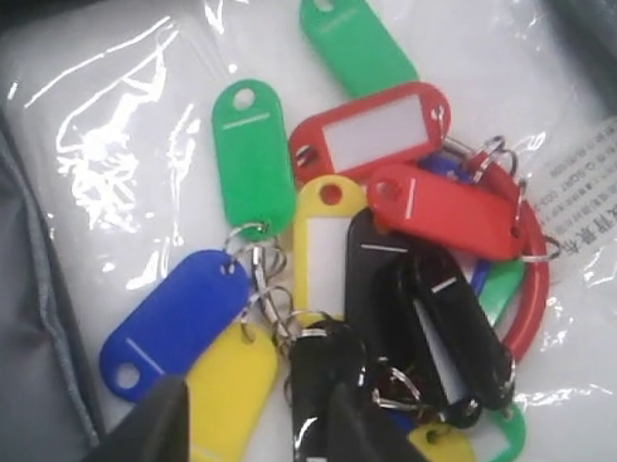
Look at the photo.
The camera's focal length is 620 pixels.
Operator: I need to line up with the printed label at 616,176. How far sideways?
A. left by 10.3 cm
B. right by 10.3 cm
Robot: B
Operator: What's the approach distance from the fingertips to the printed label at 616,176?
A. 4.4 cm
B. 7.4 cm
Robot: B
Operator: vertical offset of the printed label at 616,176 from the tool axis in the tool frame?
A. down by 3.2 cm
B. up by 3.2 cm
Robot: B
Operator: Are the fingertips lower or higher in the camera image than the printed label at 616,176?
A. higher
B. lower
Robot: B
